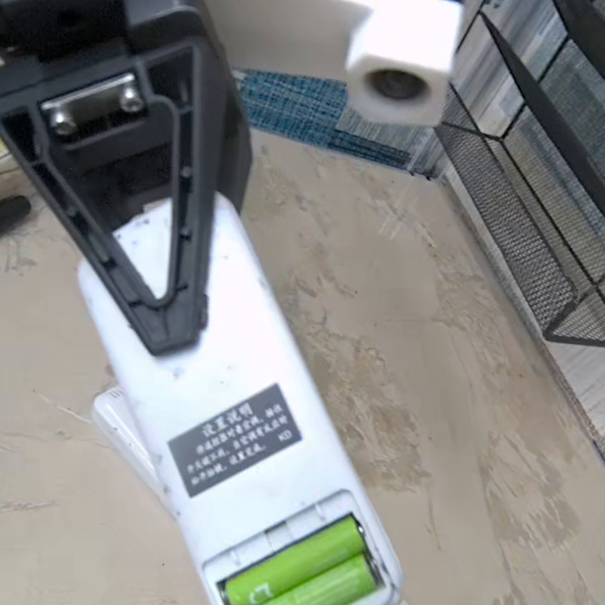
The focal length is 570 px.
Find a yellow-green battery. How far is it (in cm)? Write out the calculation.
Position in the image: (333, 545)
Edge pixels: (227, 600), (360, 531)
Apparent size = sqrt((360 - 227)**2 + (600 - 531)**2) = 150 px
Actual size ~ 4.2 cm
Distance from the camera = focal length * actual size / apparent size = 570 * 4.2 / 150 = 16.0 cm
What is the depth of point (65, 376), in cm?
35.1
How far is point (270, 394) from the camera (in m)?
0.164
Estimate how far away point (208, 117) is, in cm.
16.2
